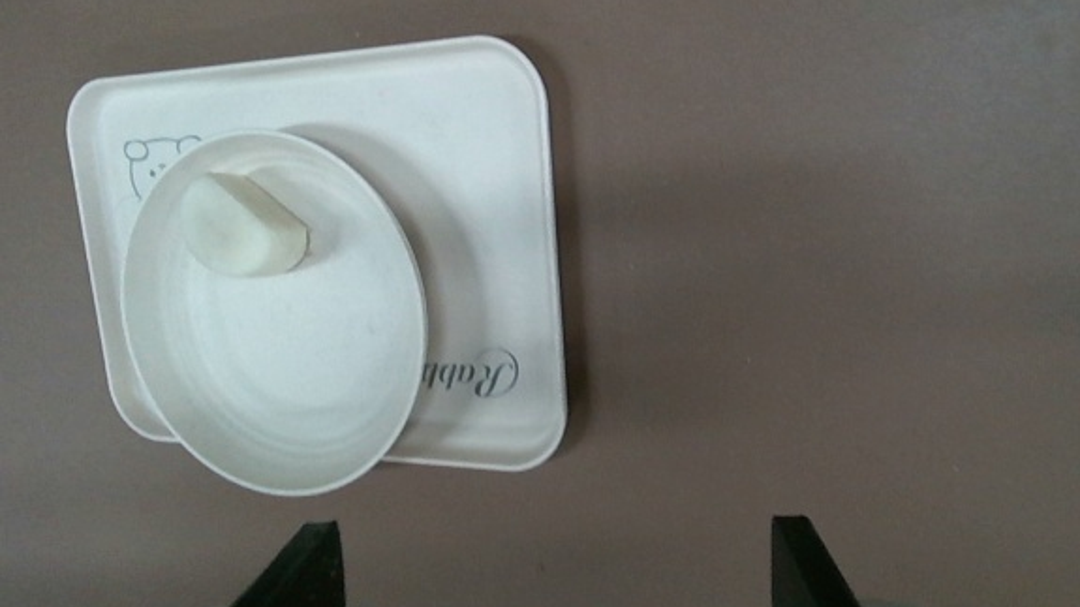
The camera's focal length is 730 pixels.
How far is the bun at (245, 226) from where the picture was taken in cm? 36.7 cm.
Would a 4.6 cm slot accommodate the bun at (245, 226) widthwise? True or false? False.
